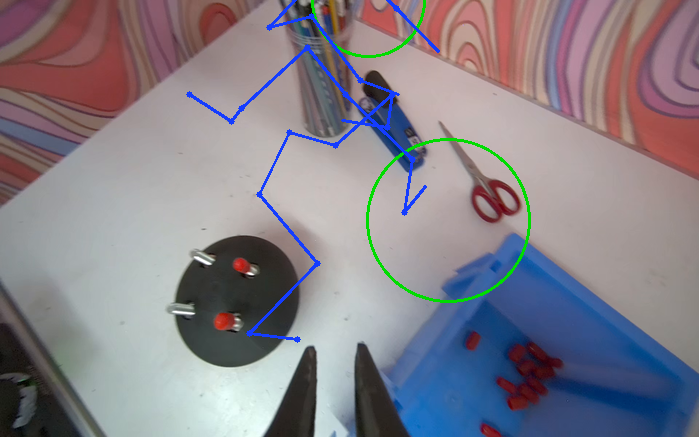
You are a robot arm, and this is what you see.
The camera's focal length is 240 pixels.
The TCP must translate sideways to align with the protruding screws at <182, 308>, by 5 inches left.
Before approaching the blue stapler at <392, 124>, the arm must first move 3 inches right and 2 inches up.
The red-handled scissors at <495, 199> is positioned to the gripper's right.
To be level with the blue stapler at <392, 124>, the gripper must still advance 13 inches.
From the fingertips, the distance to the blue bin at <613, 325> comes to 10 inches.
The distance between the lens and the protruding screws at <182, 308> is 8 inches.
